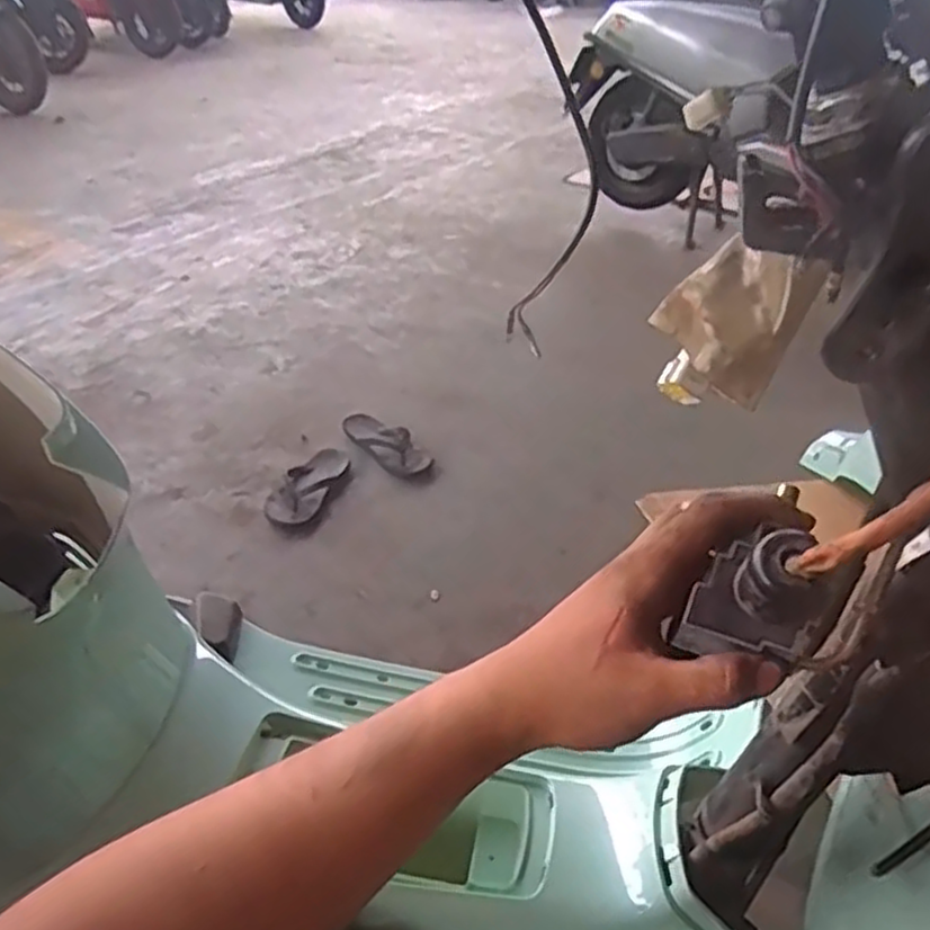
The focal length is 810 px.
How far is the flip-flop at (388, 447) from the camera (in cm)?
176.6
